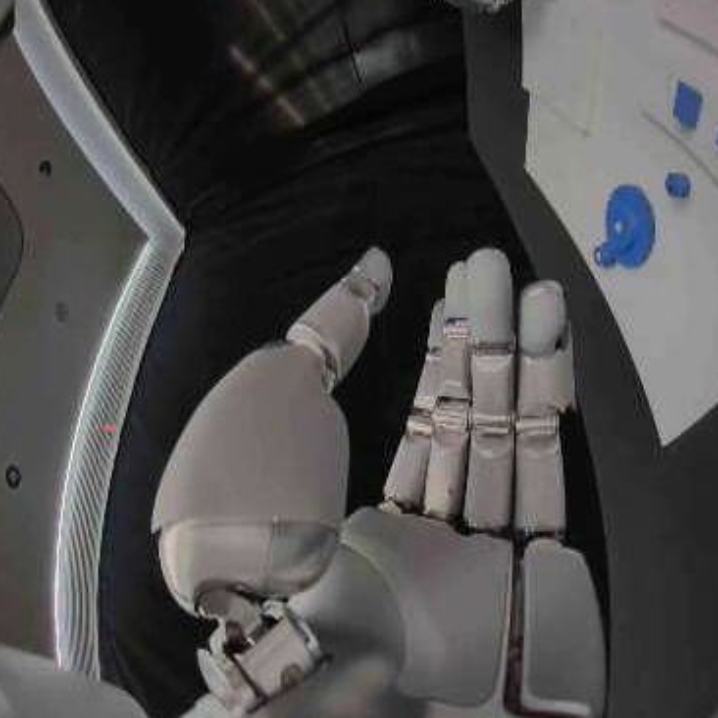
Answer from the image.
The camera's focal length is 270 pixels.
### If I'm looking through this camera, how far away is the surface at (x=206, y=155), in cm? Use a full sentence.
In this image, the depth of the surface at (x=206, y=155) is roughly 125.6 centimeters.

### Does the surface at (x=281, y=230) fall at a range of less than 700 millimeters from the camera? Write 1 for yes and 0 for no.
0

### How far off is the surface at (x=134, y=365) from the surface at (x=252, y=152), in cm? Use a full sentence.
The surface at (x=252, y=152) and the surface at (x=134, y=365) sit about 116.5 centimeters from each other.

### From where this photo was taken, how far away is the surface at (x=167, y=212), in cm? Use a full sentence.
From where the picture was taken, the surface at (x=167, y=212) is about 138.7 centimeters away.

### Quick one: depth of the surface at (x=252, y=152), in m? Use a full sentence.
The camera sees the surface at (x=252, y=152) at a depth of 1.259 meters.

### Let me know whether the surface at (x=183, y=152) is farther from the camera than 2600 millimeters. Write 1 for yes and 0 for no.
0

